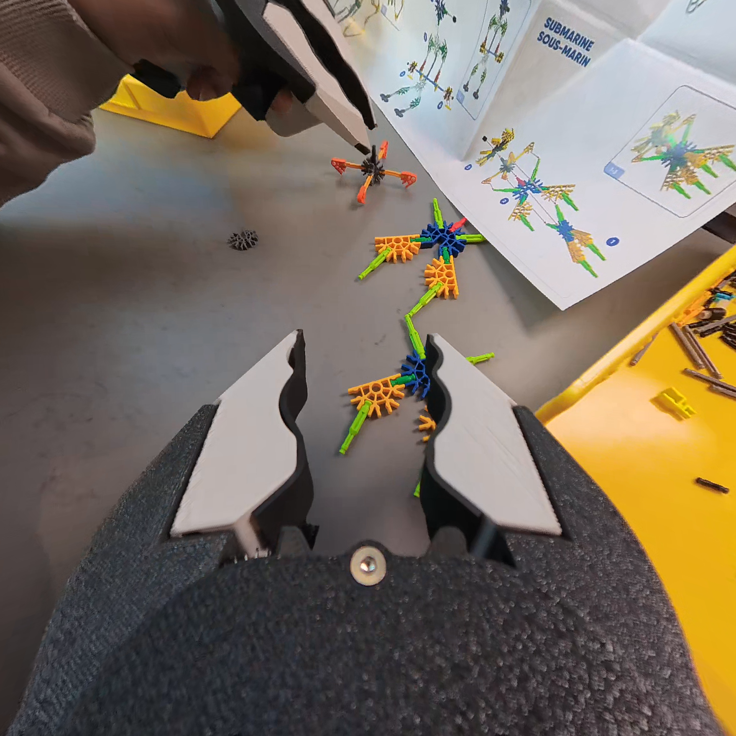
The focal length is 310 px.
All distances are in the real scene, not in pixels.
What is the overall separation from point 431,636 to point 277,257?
0.27 meters

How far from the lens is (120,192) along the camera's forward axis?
294 mm

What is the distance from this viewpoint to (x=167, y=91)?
0.728 feet

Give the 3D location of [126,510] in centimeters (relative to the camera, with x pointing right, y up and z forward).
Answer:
(-5.0, -2.9, 6.4)

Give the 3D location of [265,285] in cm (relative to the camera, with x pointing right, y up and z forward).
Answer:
(-8.2, 6.6, 24.8)

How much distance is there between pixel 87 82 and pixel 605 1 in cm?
33.5

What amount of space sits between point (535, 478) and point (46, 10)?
1.015 feet

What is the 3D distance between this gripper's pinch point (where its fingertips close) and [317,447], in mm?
86

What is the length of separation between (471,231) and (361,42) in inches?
12.57

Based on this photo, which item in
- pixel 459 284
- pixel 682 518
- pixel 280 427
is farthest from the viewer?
pixel 459 284

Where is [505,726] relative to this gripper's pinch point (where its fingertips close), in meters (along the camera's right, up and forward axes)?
(0.017, -0.058, -0.116)

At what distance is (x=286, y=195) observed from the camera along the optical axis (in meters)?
0.29

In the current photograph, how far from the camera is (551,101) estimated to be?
237mm

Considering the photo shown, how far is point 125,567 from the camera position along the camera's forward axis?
0.06m

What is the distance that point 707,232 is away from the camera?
10.12 inches

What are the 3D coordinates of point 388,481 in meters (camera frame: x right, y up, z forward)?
(0.012, -0.069, 0.189)

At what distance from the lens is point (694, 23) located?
17.9 centimetres

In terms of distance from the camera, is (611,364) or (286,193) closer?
(611,364)

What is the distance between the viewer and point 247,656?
1.66 inches

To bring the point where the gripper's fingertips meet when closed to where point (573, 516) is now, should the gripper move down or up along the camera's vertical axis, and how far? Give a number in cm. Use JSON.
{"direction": "down", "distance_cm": 4.5}

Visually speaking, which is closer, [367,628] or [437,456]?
[367,628]

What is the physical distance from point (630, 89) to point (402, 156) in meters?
0.17

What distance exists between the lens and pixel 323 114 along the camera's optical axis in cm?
21.3

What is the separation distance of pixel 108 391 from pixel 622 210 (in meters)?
0.37

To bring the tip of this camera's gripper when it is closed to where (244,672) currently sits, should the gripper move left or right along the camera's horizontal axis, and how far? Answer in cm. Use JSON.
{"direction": "left", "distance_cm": 1.6}

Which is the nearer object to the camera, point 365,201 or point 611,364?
point 611,364

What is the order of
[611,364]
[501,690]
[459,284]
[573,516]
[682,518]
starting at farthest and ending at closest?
[459,284] → [682,518] → [611,364] → [573,516] → [501,690]
